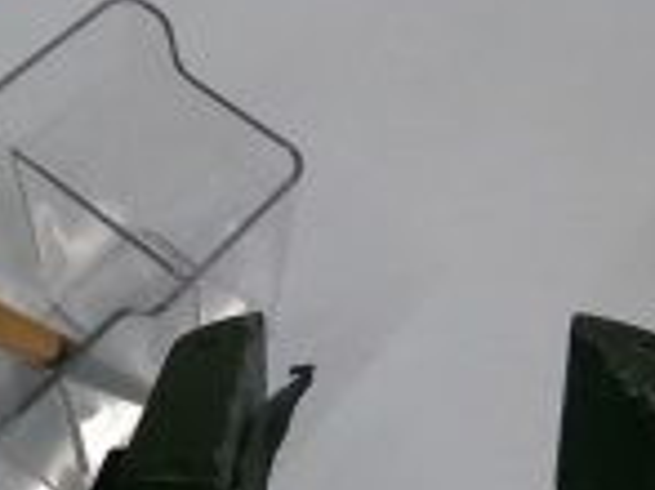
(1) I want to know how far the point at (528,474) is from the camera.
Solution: 29.6 centimetres
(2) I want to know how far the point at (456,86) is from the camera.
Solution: 38.1 centimetres
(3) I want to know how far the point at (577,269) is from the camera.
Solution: 34.1 centimetres
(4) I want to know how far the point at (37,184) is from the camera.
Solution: 24.1 centimetres
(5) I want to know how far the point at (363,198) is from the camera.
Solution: 34.6 centimetres
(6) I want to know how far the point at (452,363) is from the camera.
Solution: 31.4 centimetres
